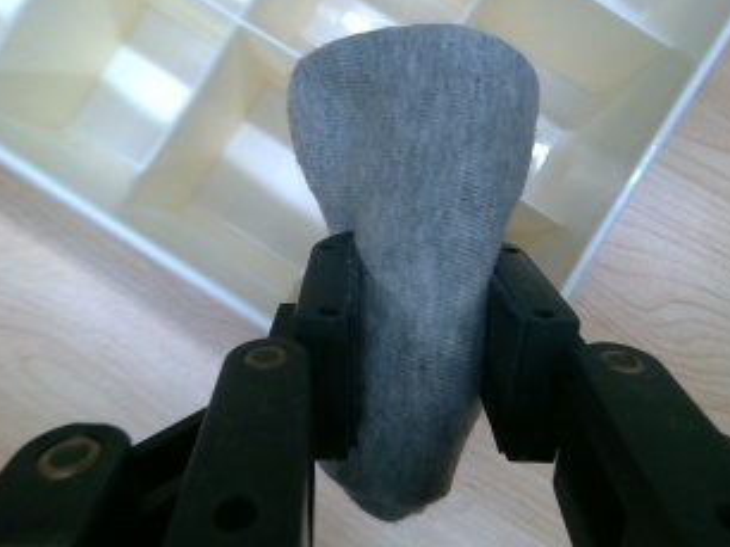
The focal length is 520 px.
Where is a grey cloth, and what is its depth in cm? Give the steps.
Location: (411, 99)
Opposite edges: (413, 27), (413, 512)
Size in pixels = 512 - 27 = 485 px
Real size ≈ 7.8 cm
Depth = focal length * real size / size in pixels = 520 * 7.8 / 485 = 8.4 cm
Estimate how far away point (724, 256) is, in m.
0.205
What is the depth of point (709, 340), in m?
0.204
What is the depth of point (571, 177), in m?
0.176
